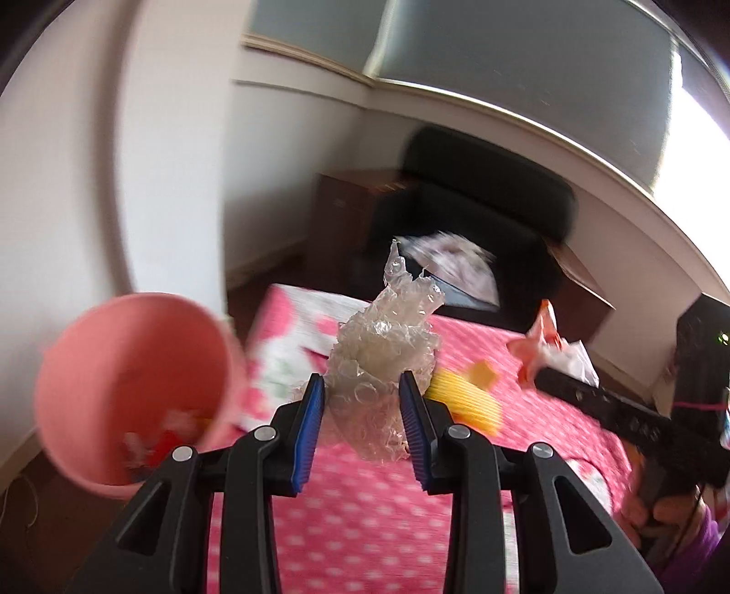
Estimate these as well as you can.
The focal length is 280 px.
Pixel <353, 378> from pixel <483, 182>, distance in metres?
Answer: My estimate is 1.163 m.
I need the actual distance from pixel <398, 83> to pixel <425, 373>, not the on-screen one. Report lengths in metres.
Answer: ~1.530 m
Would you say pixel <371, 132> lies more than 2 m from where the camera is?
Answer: no
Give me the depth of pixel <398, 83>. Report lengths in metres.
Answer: The depth is 1.091 m.
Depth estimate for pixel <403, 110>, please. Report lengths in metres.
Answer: 1.156 m from the camera.
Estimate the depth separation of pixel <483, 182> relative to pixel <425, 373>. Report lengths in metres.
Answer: by 0.866 m
